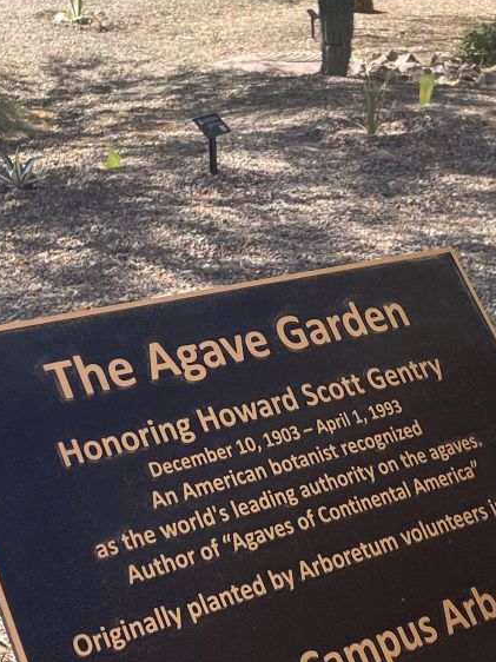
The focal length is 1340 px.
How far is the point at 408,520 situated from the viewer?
2205mm

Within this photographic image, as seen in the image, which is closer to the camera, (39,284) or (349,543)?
(349,543)

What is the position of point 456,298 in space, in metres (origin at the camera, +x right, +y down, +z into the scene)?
(0.39, -0.06, 2.50)

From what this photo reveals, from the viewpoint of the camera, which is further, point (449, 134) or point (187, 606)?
point (449, 134)

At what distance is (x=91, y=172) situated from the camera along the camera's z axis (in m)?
8.16

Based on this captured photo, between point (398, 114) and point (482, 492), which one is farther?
point (398, 114)

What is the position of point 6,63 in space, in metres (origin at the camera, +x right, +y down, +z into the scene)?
(-2.35, -2.61, 12.94)

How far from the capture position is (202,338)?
219cm

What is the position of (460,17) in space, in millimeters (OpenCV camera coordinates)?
(2694, -3988, 16700)

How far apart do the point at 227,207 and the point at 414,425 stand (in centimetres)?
493

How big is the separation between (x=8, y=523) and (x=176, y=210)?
17.5ft

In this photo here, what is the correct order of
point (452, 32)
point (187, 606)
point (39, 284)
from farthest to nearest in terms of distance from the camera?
1. point (452, 32)
2. point (39, 284)
3. point (187, 606)

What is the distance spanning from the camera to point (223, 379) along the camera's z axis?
2.18 m

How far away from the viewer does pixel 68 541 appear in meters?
1.94

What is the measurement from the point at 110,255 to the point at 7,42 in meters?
8.40

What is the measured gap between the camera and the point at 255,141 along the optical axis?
342 inches

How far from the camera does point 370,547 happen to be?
2.15 meters

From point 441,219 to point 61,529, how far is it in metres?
5.14

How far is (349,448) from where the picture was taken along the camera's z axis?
2230 mm

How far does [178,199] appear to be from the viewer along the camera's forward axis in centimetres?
739

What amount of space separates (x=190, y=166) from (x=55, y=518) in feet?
20.7

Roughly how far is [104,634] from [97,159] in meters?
6.85

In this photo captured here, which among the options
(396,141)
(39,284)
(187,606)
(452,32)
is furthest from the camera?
(452,32)
